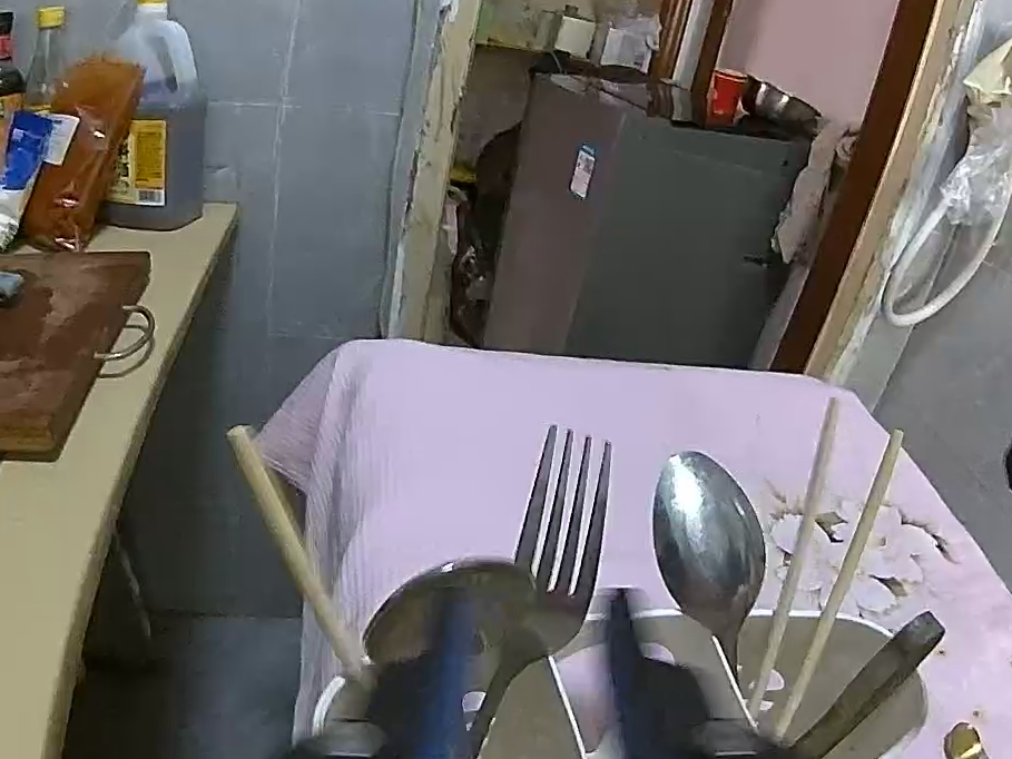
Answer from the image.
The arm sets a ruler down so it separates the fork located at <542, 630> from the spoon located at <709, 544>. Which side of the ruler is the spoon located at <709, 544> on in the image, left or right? right
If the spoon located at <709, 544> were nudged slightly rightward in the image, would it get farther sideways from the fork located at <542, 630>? yes
